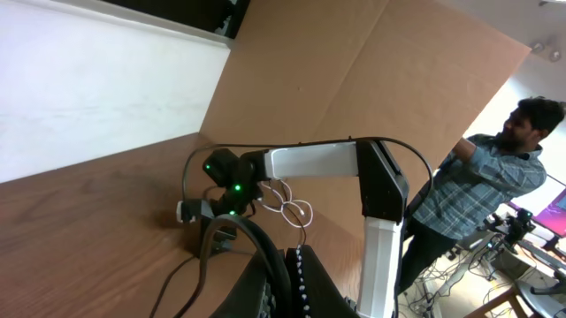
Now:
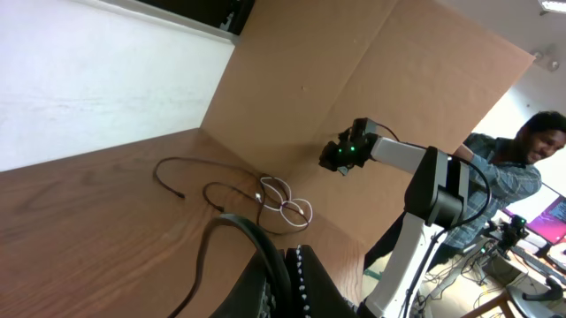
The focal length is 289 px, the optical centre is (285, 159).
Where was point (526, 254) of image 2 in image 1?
[534, 248]
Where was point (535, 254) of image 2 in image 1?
[543, 247]
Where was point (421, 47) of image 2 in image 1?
[416, 43]
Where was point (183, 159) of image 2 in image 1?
[183, 164]
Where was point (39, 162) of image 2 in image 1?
[39, 171]
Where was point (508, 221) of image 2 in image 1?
[515, 214]
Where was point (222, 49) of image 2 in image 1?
[218, 53]
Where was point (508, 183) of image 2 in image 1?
[513, 176]
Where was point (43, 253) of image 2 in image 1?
[44, 262]
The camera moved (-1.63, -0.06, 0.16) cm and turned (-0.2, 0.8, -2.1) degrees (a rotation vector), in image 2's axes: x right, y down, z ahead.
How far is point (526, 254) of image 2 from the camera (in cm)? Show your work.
Same point in image 1: (534, 248)
Lens distortion: small
With the camera's turn undone = (534, 248) rotated by (0.2, -0.8, 2.1) degrees = (523, 255)
Parallax in x = 523 − 526 = -3 px, too small to triangulate
Depth by eye ≈ 190.9 cm
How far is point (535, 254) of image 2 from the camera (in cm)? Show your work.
Same point in image 1: (543, 247)
Lens distortion: small
With the camera's turn undone = (543, 247) rotated by (0.2, -0.8, 2.1) degrees = (532, 254)
Parallax in x = 532 − 535 = -3 px, too small to triangulate
Depth by eye ≈ 193.1 cm
